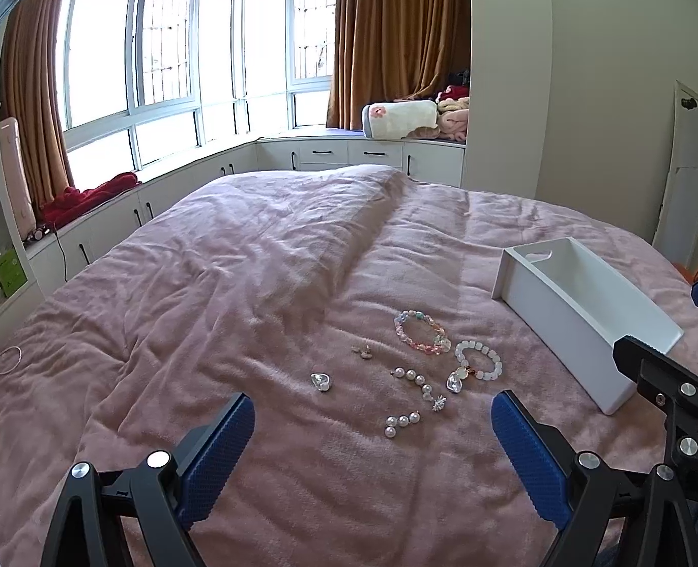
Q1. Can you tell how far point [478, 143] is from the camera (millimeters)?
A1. 1299

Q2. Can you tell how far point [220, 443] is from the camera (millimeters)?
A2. 83

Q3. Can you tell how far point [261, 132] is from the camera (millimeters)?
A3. 2461

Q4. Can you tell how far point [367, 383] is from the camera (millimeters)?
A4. 348

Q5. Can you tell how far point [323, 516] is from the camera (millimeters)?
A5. 220

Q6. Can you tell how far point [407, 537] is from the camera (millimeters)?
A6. 208

